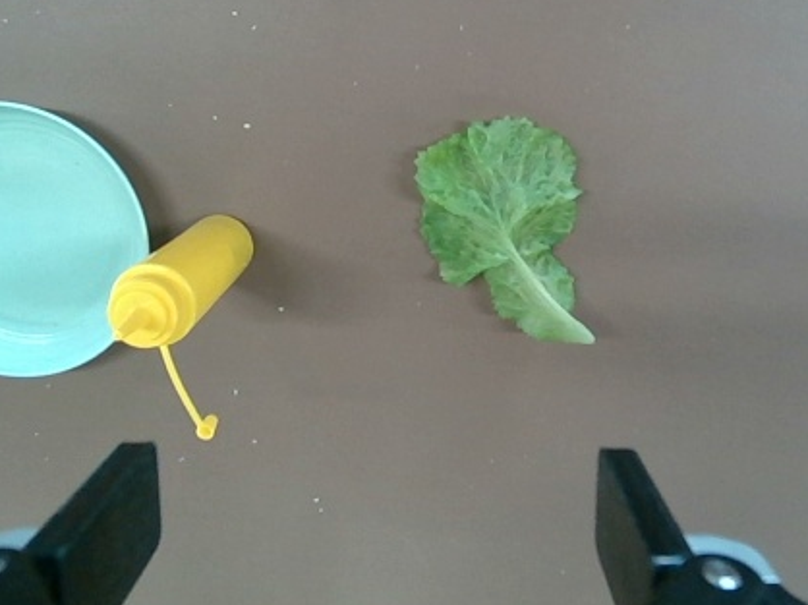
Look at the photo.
> Relative to the lettuce, does the gripper go away from or toward it when sliding slightly right in the camera's view?
toward
> Fill the blank with left or right so the sentence is incorrect for the camera view: 'The gripper is not to the ___ of the lettuce.'
left
> Would nudging the yellow squeeze bottle at pixel (165, 294) a little to the left in the camera's view make the gap between the yellow squeeze bottle at pixel (165, 294) and the gripper smaller or larger?
larger
> If the image were mirrored left to right before planning, on which side, right or left, would the yellow squeeze bottle at pixel (165, 294) appear?
right
